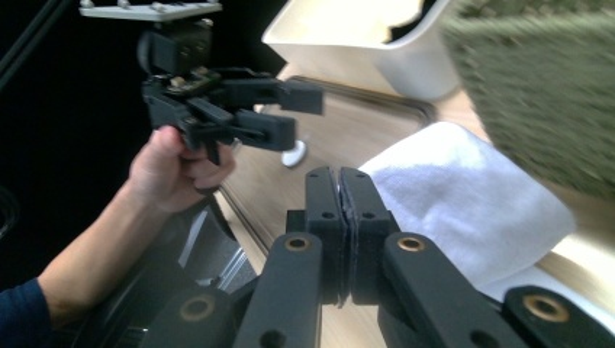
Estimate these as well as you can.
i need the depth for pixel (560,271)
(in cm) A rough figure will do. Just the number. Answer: 16
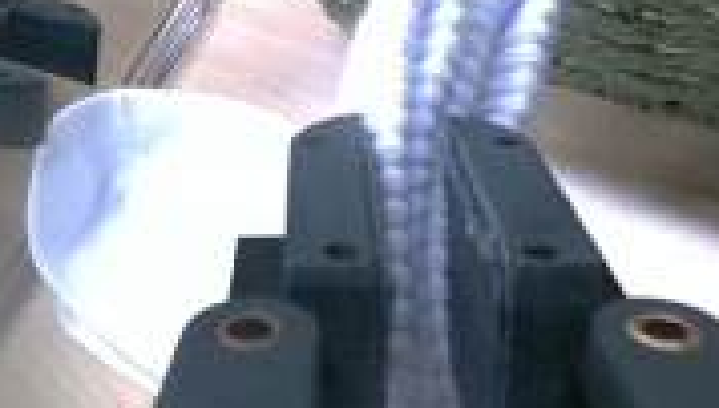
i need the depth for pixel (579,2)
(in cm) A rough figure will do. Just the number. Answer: 18
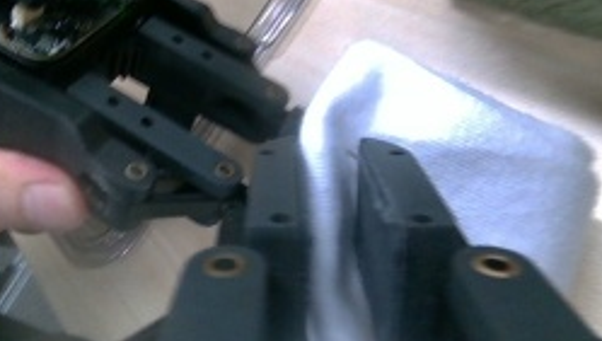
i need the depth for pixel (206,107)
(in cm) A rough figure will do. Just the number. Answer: 18
